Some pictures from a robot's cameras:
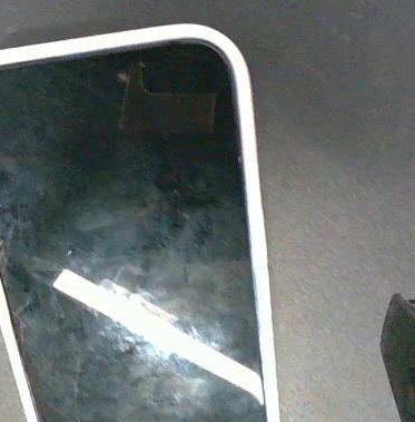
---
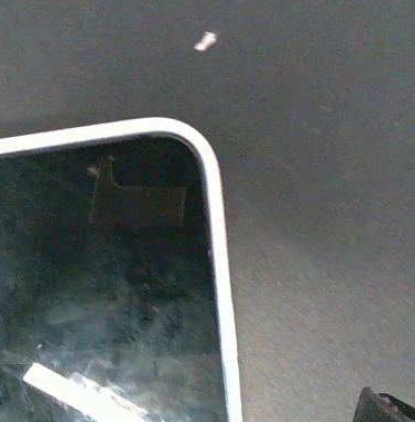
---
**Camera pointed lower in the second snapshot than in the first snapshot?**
no

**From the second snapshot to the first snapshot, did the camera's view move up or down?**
down

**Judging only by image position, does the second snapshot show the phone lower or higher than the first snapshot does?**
lower

